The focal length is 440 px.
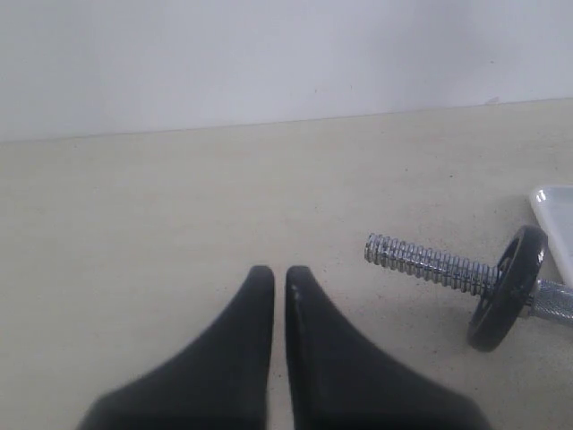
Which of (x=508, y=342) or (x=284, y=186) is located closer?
(x=508, y=342)

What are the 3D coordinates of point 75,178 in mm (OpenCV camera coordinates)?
(-264, -21, 560)

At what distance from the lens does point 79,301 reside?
380 millimetres

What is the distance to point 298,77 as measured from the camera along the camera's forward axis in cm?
61.0

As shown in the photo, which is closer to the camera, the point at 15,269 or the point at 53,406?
the point at 53,406

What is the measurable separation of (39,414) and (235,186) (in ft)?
0.976

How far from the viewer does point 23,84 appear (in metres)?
0.575

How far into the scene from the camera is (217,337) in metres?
0.082

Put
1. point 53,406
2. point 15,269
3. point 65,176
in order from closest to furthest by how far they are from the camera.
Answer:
point 53,406 < point 15,269 < point 65,176

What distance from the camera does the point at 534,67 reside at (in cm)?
64.1

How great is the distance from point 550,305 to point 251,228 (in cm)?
27.0

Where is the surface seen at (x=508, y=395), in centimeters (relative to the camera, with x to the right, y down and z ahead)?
(14.7, 13.1, 29.2)

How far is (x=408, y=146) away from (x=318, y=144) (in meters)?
0.121

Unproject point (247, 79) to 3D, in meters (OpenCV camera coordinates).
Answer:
(-0.051, -0.158, 0.602)

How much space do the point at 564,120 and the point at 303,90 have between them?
37.5cm

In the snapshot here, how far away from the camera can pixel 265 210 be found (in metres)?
0.481

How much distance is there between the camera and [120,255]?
42.8cm

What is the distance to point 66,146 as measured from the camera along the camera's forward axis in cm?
63.8

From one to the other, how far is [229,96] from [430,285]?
1.240ft

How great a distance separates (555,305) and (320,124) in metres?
0.443

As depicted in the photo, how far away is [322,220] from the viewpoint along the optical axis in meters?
0.461

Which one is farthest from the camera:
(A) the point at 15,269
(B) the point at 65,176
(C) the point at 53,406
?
(B) the point at 65,176

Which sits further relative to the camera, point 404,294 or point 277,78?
point 277,78
